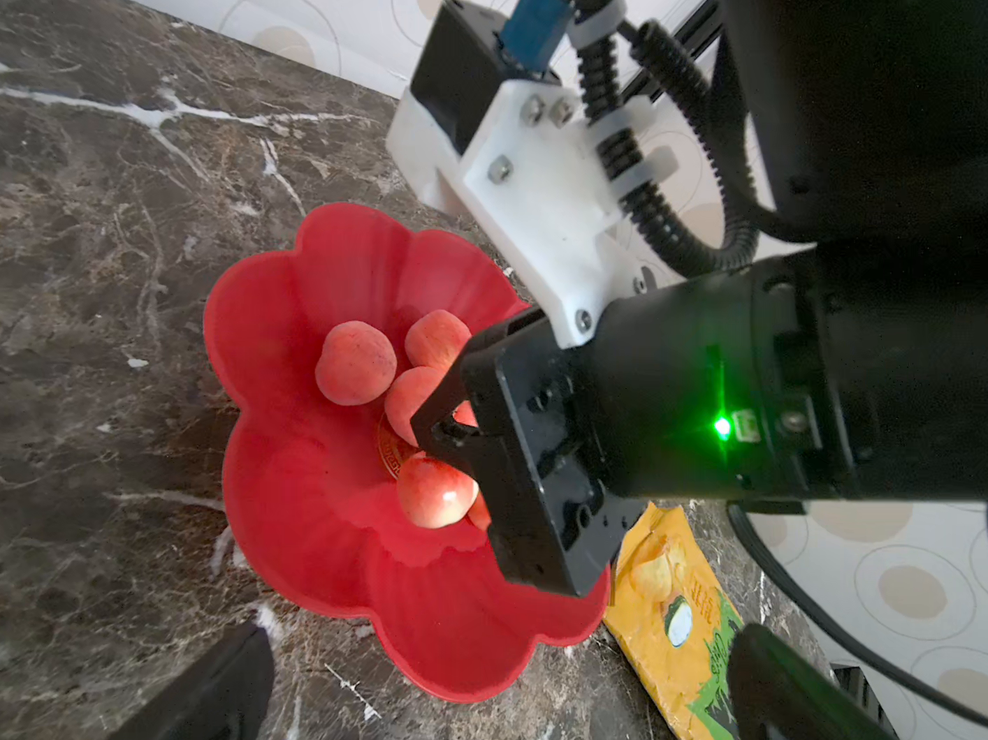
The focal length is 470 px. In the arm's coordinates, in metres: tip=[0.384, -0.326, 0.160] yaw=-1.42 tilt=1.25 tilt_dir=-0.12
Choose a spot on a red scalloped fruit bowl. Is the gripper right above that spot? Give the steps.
Red scalloped fruit bowl: at (330, 540)
Spot straight below the gripper: (261, 719)
Gap right in the image ≈ 0.004 m
Gap up in the image ≈ 0.061 m
Image right, in the arm's axes = (cos(yaw), sin(yaw)) = (cos(-1.42), sin(-1.42)) = (0.150, -0.989)
Image up, in the arm's axes = (-sin(yaw), cos(yaw)) = (0.989, 0.150)
Move = gap right · image right + gap up · image up = 0.004 · (0.150, -0.989) + 0.061 · (0.989, 0.150) = (0.061, 0.005) m
Target = tip + move = (0.384, -0.326) + (0.061, 0.005) = (0.445, -0.321) m
Length of the move = √(0.061² + 0.005²) = 0.061 m
Lined up (within 0.02 m)? 0.061 ≥ 0.02, so no
